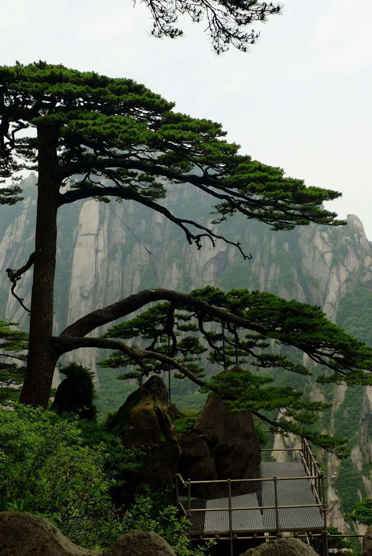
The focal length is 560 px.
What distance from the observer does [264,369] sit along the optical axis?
6705 centimetres

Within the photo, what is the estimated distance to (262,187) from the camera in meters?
11.1

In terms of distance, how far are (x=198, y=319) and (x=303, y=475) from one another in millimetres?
5802

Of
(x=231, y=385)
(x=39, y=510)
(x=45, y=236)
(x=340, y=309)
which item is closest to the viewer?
(x=39, y=510)

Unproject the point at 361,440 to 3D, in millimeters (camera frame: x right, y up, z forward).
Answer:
(16449, -15118, 53454)

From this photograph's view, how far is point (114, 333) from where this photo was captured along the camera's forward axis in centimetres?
1316

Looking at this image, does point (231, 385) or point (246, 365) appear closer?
point (231, 385)

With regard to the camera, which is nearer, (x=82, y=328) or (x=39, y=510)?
(x=39, y=510)

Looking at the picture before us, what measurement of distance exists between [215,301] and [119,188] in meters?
3.62

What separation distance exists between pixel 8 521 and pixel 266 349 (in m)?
73.7

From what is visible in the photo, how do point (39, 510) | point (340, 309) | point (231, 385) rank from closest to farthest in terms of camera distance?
point (39, 510) → point (231, 385) → point (340, 309)

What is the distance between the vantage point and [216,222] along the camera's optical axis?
46.4ft

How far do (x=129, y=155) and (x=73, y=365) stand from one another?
5.50 m

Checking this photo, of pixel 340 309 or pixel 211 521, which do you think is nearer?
pixel 211 521

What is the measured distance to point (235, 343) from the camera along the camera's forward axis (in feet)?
39.7

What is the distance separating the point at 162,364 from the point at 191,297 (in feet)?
6.74

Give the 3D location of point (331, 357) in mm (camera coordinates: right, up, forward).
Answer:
(2791, -1521, 10847)

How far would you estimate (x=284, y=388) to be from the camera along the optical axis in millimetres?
10712

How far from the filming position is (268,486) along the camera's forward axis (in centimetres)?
1437

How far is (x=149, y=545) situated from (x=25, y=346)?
14.4 meters

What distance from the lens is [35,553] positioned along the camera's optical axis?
10.7 ft

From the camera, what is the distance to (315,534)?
38.7 ft

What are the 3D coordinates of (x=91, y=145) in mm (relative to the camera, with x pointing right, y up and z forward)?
(-2139, 2992, 12450)
